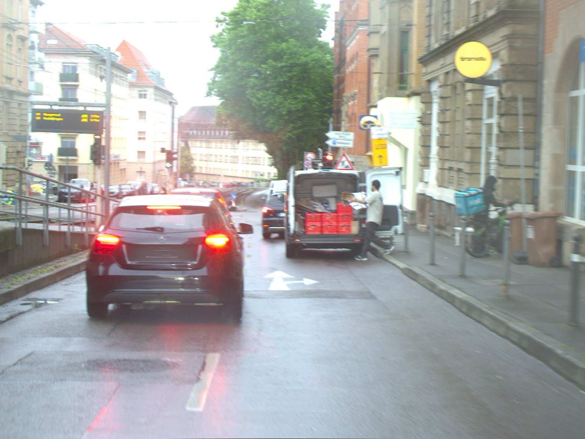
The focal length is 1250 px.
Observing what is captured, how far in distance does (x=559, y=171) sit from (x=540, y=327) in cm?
1043

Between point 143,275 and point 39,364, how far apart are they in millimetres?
2520

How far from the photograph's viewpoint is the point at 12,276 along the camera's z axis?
60.6ft

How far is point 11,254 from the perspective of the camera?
18166 mm

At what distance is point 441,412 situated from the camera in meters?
9.17

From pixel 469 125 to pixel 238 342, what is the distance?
21.5m

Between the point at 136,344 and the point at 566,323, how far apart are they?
4.34m

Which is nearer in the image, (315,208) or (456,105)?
(315,208)

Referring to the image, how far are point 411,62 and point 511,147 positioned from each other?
19421mm

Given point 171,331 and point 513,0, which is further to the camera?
point 513,0

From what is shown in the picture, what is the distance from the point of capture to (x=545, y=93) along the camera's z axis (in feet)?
85.2

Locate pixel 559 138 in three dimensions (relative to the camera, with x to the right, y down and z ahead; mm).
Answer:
(4771, -1440, 22432)

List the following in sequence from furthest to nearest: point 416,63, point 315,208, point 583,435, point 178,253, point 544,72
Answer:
point 416,63
point 315,208
point 544,72
point 178,253
point 583,435

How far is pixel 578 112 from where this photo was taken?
870 inches

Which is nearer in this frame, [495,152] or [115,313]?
[115,313]

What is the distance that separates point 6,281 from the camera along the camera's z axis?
1804 centimetres

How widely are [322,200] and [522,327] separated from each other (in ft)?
53.8

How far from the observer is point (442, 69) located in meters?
38.4

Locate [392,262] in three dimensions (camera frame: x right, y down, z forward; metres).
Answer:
(1.99, 0.85, 25.08)

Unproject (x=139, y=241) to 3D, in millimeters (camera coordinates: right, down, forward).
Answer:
(-1643, 242, 13437)

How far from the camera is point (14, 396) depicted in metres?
9.38

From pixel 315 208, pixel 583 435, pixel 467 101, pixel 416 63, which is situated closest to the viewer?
pixel 583 435

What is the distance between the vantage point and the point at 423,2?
1776 inches
